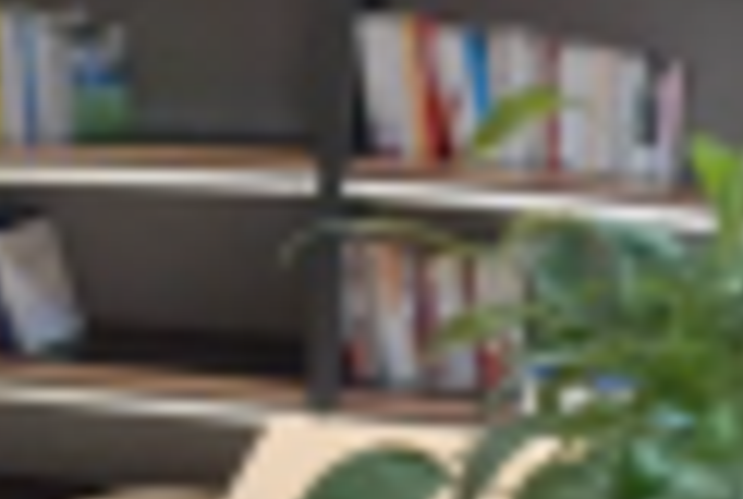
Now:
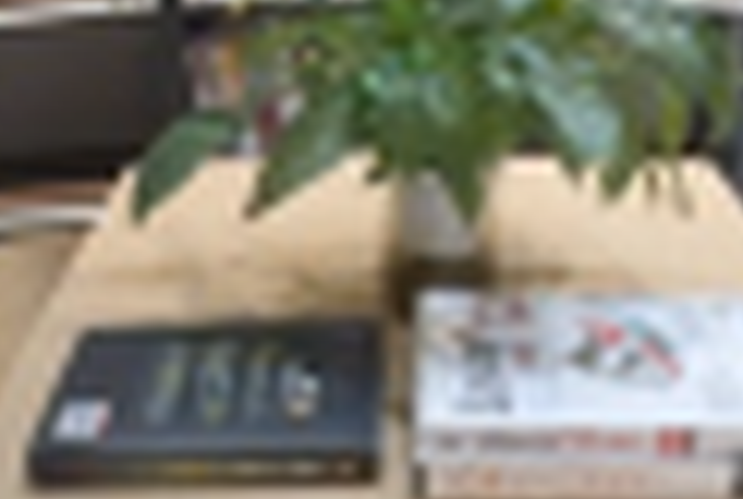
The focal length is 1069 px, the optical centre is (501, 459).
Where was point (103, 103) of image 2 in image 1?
[245, 286]
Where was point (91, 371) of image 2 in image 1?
out of view
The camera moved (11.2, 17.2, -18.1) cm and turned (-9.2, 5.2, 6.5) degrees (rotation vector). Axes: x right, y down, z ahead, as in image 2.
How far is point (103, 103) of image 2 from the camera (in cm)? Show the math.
In image 1: (245, 286)
Lens distortion: too large to triangulate
Depth by eye ≈ 217.9 cm
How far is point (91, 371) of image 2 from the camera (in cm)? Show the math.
In image 1: out of view, so can't triangulate
Depth by eye ≈ 76.2 cm
